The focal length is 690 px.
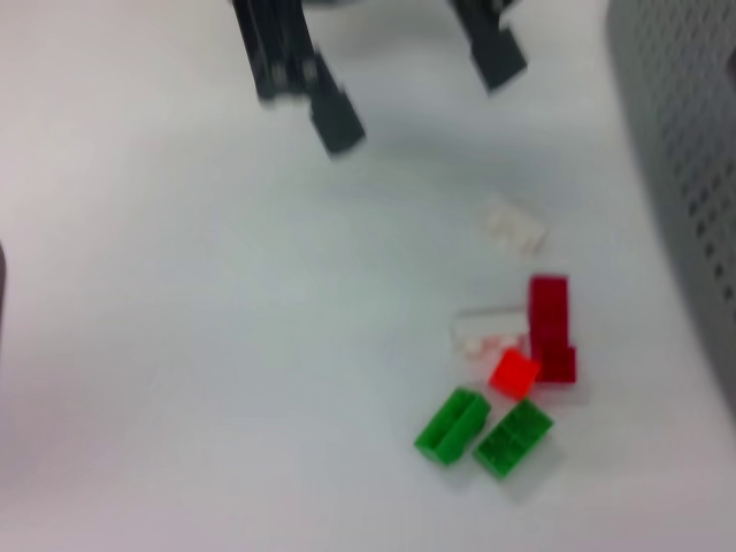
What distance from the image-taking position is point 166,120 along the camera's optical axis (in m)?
0.35

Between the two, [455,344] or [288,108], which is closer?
[455,344]

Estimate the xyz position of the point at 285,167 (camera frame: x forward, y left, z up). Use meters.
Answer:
(0.343, 0.044, 0.056)

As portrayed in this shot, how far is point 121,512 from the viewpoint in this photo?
26.9 centimetres

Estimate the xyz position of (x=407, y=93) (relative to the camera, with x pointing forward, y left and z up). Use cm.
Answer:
(36.6, -1.7, 9.8)

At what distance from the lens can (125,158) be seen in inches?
13.42

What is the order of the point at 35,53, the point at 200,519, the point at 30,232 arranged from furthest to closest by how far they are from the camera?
the point at 35,53, the point at 30,232, the point at 200,519

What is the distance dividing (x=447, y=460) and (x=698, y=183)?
5.98 inches

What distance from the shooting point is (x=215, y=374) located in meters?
0.29

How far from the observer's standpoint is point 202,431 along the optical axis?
28.4 centimetres

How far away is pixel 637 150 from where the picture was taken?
0.34 meters

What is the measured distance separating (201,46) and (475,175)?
0.16 m

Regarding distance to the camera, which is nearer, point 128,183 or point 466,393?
point 466,393

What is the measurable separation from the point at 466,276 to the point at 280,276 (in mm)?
85

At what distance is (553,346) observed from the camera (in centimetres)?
30.0

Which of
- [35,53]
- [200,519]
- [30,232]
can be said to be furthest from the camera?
[35,53]

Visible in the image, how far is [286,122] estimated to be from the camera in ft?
1.16

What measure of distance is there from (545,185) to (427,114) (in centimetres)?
7.1

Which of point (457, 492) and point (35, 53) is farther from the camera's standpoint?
point (35, 53)

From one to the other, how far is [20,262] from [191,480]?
128 mm

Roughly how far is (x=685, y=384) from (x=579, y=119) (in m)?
0.14

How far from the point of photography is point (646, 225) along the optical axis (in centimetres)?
33.5

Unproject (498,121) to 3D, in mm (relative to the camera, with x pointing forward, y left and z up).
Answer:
(360, -64, 82)
